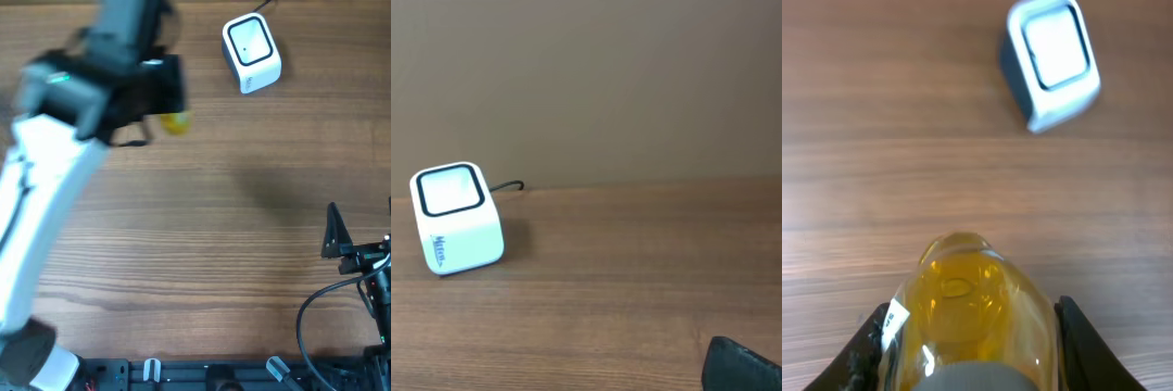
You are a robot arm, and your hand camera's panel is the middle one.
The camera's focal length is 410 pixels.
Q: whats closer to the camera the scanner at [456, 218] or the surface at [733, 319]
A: the surface at [733, 319]
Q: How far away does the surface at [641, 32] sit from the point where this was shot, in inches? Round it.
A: 22 inches
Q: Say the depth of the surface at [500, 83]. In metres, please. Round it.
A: 0.57 metres
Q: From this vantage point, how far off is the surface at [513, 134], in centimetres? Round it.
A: 60 centimetres
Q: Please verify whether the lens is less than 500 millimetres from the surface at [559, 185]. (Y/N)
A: N
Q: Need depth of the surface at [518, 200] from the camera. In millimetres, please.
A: 610 millimetres
